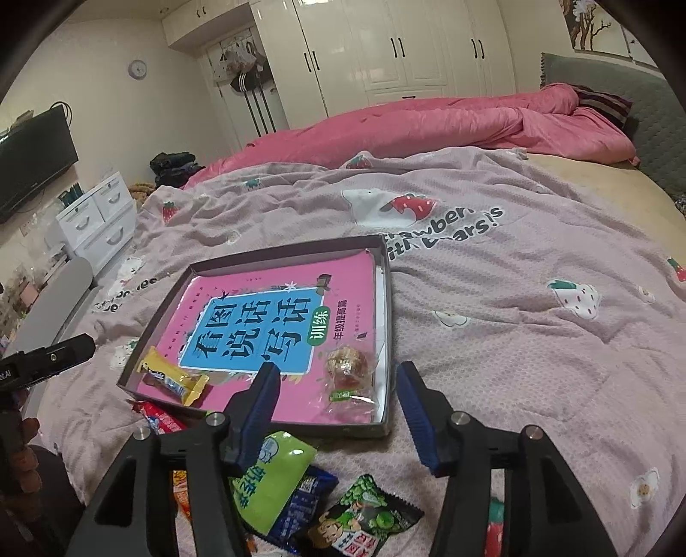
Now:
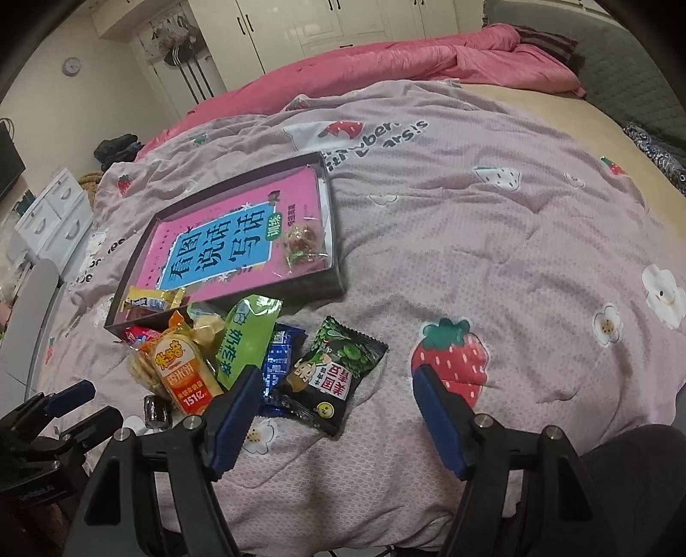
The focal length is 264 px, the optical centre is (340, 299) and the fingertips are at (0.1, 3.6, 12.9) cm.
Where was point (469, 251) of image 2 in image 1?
[537, 410]
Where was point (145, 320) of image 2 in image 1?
[160, 402]
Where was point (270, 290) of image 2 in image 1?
[304, 430]
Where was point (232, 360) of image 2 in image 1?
[250, 494]
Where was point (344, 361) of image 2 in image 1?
[374, 530]
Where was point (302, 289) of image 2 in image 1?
[341, 433]
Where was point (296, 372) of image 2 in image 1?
[320, 530]
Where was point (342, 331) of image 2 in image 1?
[379, 495]
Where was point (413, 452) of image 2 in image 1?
out of view
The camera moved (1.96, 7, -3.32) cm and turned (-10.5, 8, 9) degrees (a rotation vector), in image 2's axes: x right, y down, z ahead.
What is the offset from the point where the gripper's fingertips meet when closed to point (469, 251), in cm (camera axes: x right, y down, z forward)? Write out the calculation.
Same point in image 1: (537, 410)
Lens distortion: too large to triangulate
Depth ≈ 19.8 cm
Right of the camera ≈ 10.7 cm
Down from the camera ≈ -4.0 cm
Offset = (right, down, depth) - fingertips = (10.7, -4.0, 19.8) - (0.1, 3.6, 12.9) = (10.6, -7.6, 6.9) cm
Would closing now pinch that exact spot? no
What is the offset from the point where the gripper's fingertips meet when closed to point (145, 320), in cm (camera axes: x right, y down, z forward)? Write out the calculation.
Same point in image 1: (160, 402)
Lens distortion: too large to triangulate
Depth ≈ 22.0 cm
Right of the camera ≈ -20.3 cm
Down from the camera ≈ 2.2 cm
Offset = (right, down, depth) - fingertips = (-20.3, 2.2, 22.0) - (0.1, 3.6, 12.9) = (-20.4, -1.4, 9.1) cm
Would closing now pinch that exact spot? no
